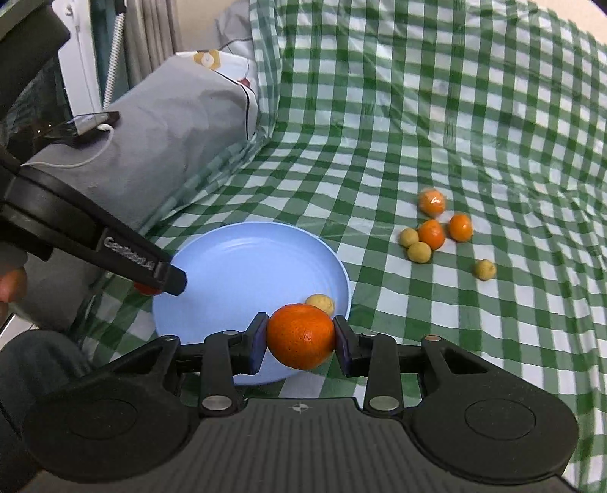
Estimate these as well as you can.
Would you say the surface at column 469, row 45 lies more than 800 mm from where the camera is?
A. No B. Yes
A. No
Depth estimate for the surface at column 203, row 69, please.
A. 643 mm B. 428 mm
B. 428 mm
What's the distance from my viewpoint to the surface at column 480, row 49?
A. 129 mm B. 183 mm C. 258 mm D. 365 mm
D. 365 mm
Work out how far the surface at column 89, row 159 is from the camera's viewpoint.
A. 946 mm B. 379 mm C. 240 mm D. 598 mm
C. 240 mm
